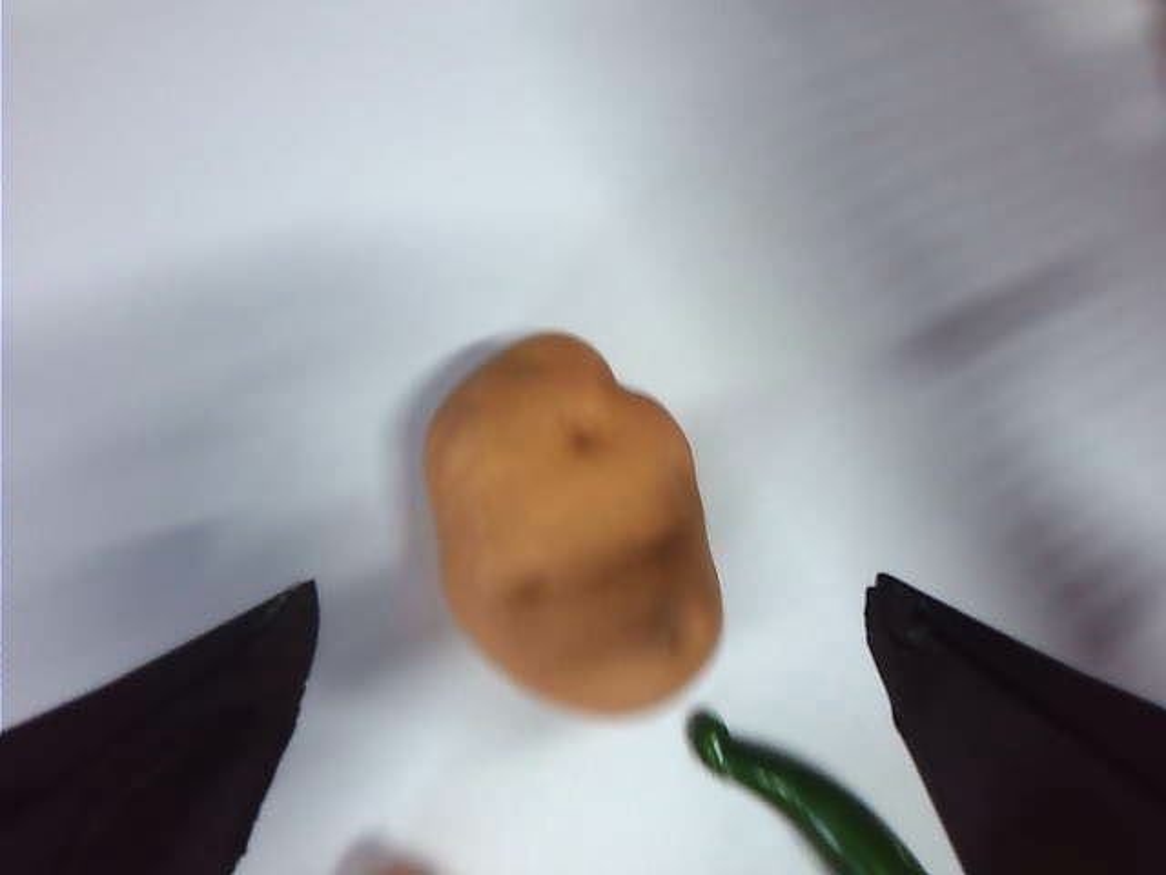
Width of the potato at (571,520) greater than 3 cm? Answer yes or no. Yes
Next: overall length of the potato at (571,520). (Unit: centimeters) 9.1 cm
